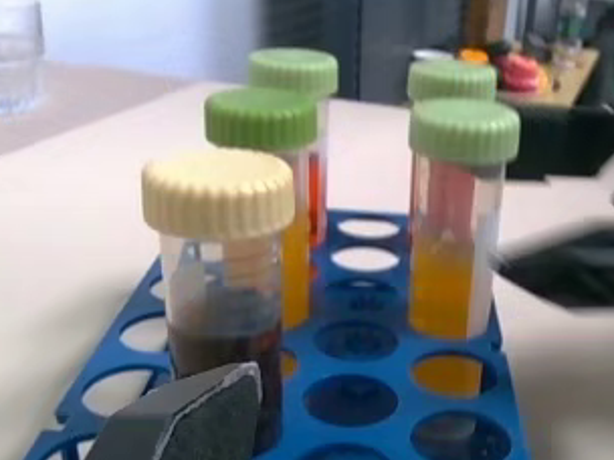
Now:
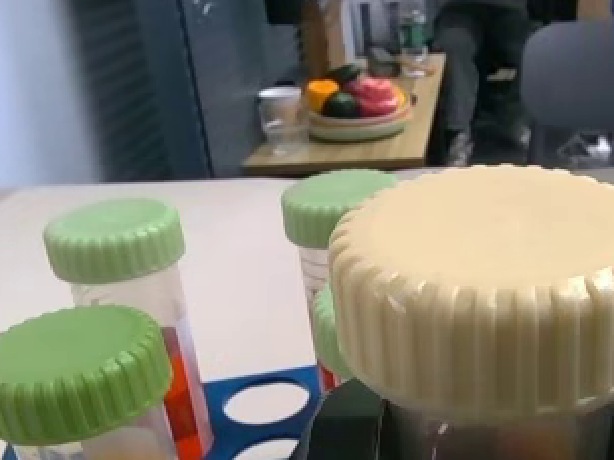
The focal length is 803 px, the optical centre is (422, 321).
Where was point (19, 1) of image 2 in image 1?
out of view
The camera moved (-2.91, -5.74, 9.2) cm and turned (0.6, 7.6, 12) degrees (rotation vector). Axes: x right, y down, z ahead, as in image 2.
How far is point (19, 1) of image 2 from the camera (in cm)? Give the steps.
In image 1: out of view, so can't triangulate
Estimated depth ≈ 100.0 cm
